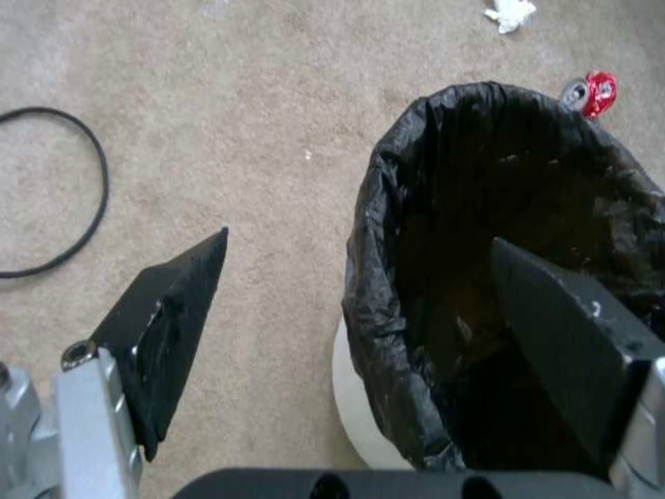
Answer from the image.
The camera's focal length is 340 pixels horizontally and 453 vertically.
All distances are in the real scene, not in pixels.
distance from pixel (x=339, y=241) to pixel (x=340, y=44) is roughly 0.331 meters
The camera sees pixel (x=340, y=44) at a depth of 0.662 meters.
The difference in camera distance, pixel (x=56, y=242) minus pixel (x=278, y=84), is -0.163 meters.
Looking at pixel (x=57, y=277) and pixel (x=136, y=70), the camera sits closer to pixel (x=57, y=277).
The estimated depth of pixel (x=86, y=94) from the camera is 0.508 meters.
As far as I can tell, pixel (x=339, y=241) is 0.505 meters from the camera.
